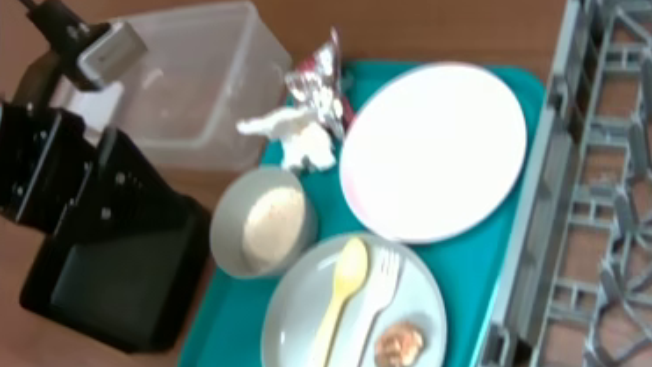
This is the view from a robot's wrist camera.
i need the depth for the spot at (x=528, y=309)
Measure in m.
Close to 0.401 meters.
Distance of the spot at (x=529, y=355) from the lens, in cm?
Its depth is about 42.6 centimeters.
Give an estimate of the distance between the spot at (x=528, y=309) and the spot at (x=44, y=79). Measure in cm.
Roughly 35.2 centimeters in a straight line.
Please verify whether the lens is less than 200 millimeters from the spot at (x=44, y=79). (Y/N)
N.
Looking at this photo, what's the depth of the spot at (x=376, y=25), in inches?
26.7 inches from the camera.
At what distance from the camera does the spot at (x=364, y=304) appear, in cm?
Close to 52.5 centimeters.
